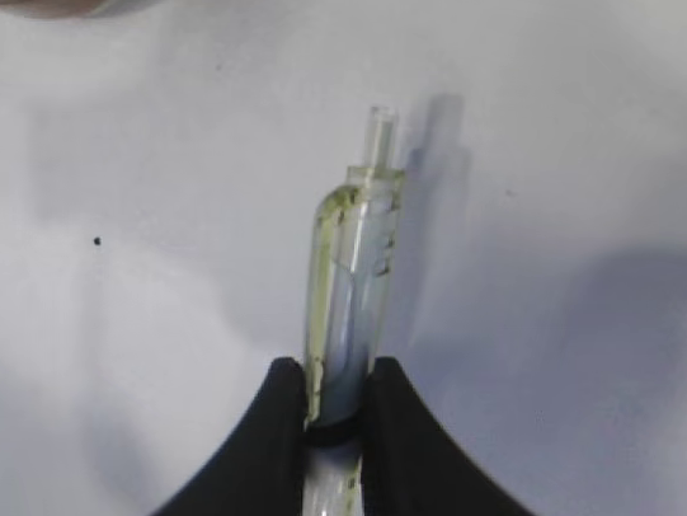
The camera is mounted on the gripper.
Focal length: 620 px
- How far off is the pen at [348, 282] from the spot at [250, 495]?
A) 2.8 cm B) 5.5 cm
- B
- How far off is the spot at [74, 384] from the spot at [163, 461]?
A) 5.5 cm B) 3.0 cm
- B
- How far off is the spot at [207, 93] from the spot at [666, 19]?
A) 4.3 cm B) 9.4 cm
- B
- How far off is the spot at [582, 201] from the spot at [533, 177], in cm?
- 1.1 cm.
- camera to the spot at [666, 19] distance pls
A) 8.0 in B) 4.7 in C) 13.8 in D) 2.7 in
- B
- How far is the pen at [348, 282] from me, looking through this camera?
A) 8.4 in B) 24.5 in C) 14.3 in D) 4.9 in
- D
